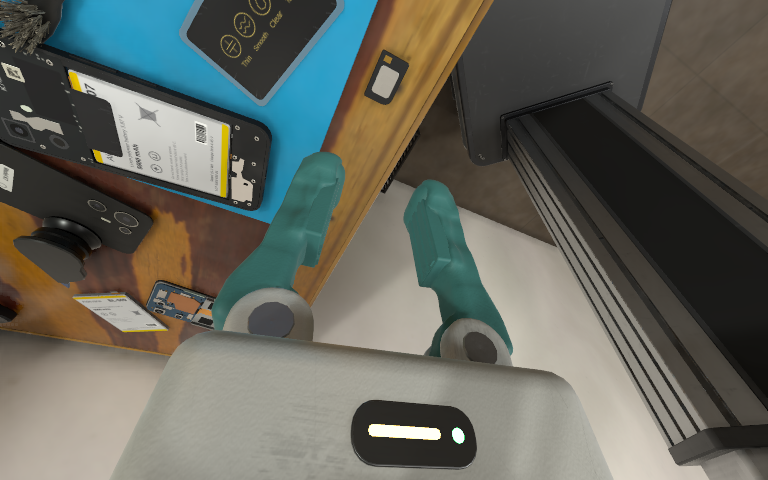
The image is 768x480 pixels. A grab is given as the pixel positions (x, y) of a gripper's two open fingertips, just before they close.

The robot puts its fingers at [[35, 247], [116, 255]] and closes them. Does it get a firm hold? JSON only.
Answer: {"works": true}

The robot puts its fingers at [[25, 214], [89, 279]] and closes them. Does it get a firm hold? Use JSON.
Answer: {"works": true}

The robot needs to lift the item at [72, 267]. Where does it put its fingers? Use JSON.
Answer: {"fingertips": [[19, 231], [110, 244]]}

